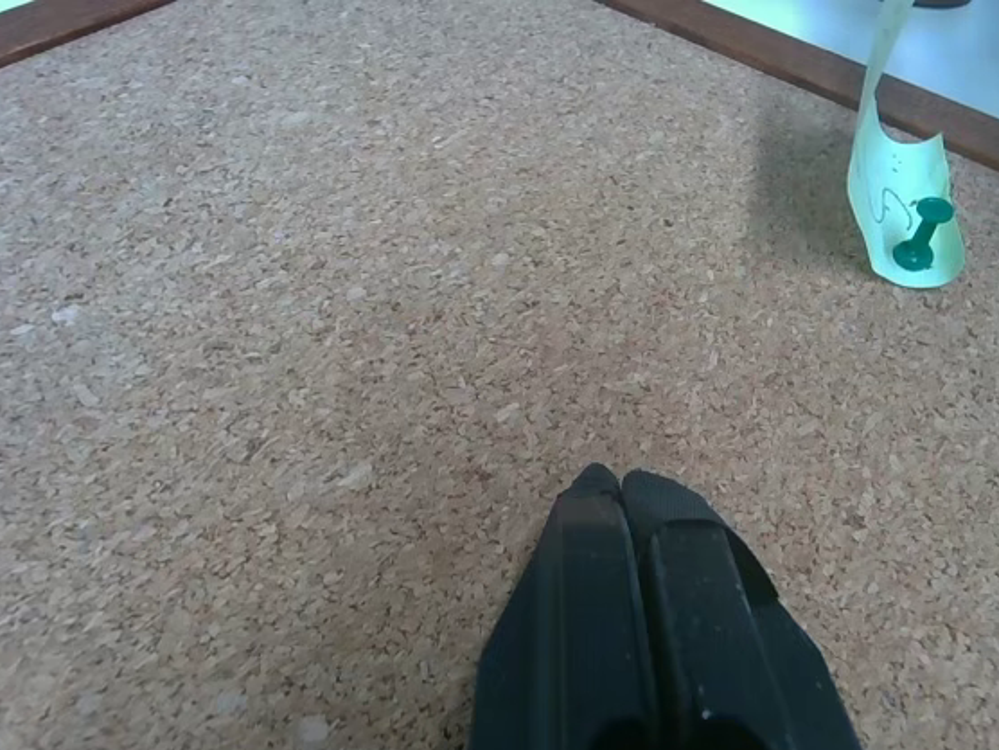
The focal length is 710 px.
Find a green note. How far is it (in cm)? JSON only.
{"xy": [895, 180], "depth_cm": 14.9}
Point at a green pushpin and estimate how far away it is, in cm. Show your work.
Pixel: (911, 252)
Opposite edges: (908, 268), (938, 199)
Size in pixels = sqrt((938 - 908)^2 + (268 - 199)^2) = 75 px
True size ≈ 1.4 cm
Distance from the camera = focal length * true size / size in pixels = 710 * 1.4 / 75 = 13.3 cm
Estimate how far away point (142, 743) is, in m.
0.083
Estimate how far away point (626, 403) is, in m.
0.117
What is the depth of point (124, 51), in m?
0.167
